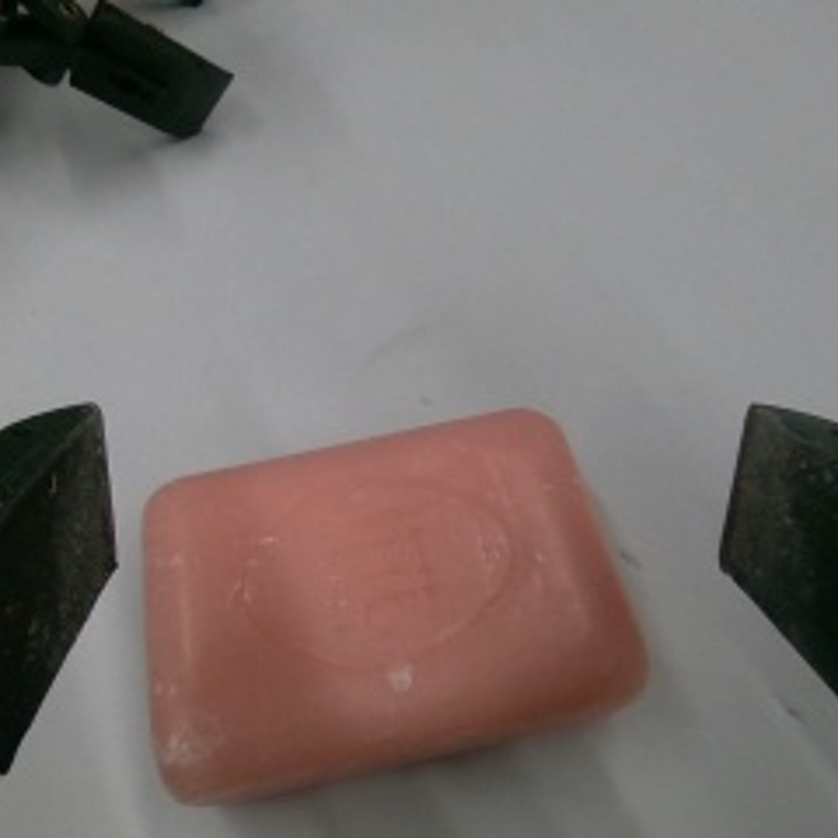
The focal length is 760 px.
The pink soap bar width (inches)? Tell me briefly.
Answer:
About 2.0 inches, judging by the image.
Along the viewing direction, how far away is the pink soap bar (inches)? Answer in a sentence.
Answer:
Its depth is about 4.6 inches.
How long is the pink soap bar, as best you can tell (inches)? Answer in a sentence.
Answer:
I make the pink soap bar about 2.9 inches.
